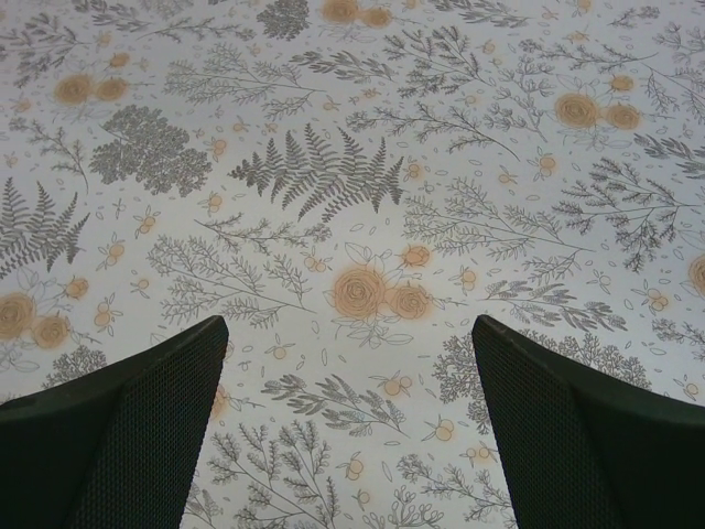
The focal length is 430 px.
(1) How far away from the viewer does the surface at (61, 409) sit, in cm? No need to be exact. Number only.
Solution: 7
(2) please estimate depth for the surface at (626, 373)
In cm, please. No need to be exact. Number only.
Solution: 31
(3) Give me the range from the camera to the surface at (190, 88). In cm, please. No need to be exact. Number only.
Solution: 43
